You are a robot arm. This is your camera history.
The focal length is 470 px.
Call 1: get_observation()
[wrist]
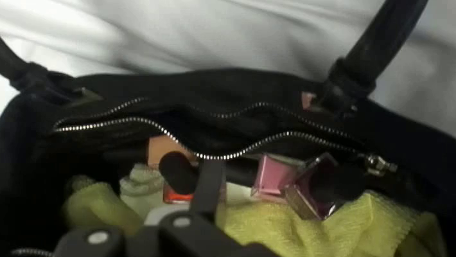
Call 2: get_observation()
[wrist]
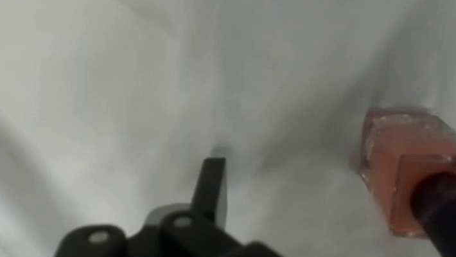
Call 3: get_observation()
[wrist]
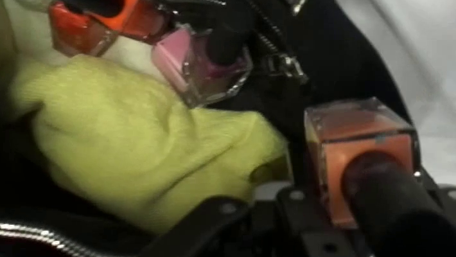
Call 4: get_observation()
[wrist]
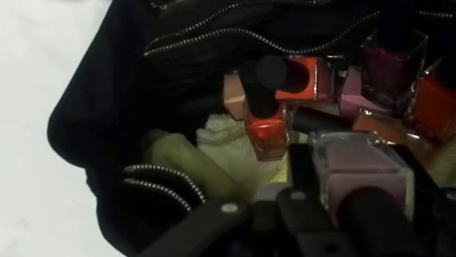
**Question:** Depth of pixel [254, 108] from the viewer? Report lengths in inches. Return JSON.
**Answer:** {"estimate_in": 10.8}

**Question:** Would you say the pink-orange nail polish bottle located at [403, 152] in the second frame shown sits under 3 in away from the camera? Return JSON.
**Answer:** {"estimate": false}

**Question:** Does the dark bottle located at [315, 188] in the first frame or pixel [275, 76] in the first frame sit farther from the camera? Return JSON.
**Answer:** {"estimate": "dark bottle located at [315, 188] in the first frame"}

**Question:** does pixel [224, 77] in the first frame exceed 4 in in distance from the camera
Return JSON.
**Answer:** {"estimate": true}

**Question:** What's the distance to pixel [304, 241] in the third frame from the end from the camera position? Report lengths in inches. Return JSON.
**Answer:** {"estimate_in": 7.4}

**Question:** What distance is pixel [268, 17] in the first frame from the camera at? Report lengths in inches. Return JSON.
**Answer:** {"estimate_in": 11.2}

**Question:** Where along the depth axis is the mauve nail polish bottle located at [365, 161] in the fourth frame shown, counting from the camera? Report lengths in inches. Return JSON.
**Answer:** {"estimate_in": 5.6}

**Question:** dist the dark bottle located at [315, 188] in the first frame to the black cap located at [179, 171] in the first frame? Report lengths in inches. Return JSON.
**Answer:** {"estimate_in": 3.2}

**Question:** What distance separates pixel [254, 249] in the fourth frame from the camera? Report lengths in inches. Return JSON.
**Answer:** {"estimate_in": 4.7}

